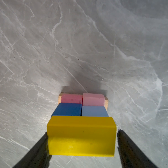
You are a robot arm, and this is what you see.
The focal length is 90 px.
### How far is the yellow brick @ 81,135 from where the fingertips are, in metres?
The gap is 0.014 metres.

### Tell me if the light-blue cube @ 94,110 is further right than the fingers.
Yes

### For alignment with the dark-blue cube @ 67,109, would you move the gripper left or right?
That's left.

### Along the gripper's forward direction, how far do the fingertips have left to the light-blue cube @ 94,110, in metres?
Roughly 0.024 metres ahead of the tips.

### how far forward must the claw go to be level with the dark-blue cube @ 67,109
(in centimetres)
The dark-blue cube @ 67,109: 2.4 centimetres.

